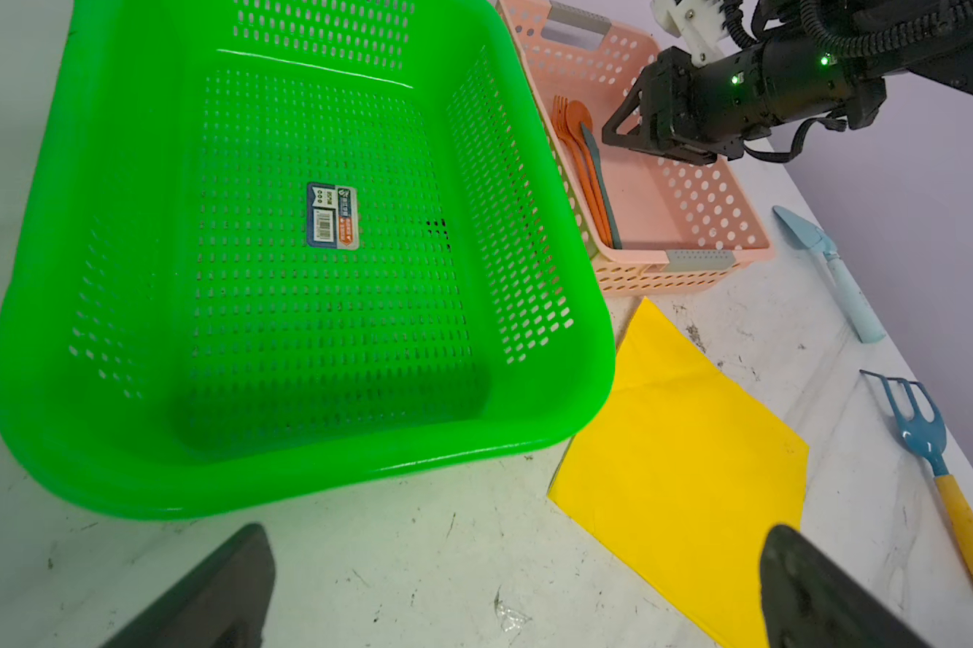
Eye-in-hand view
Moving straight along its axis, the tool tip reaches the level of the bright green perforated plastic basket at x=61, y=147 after 6 in.
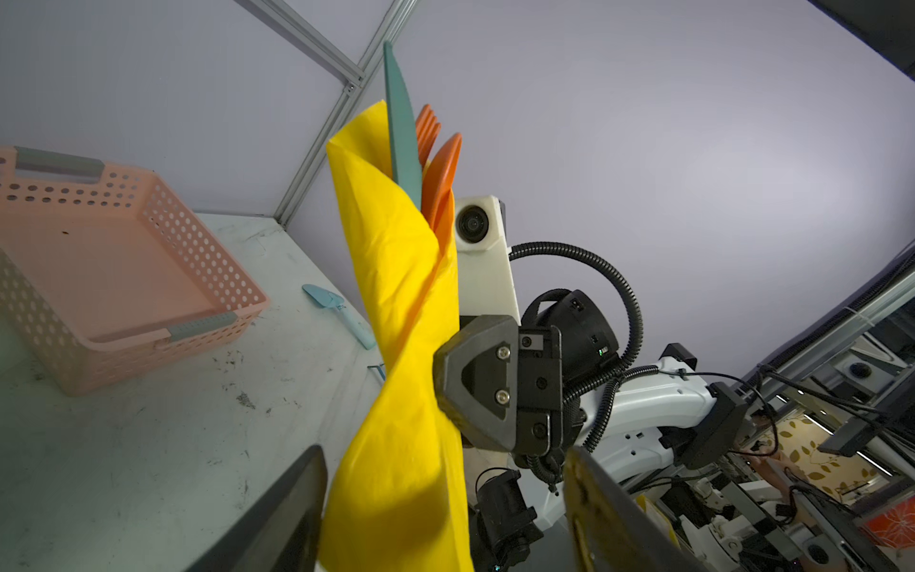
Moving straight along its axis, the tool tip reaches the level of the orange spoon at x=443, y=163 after 3 in.
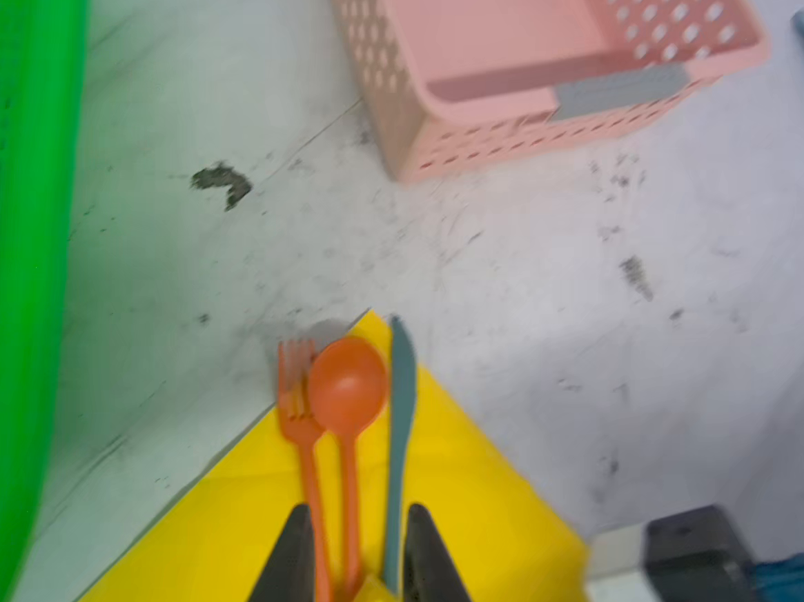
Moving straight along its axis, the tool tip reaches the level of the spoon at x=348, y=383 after 4 in.
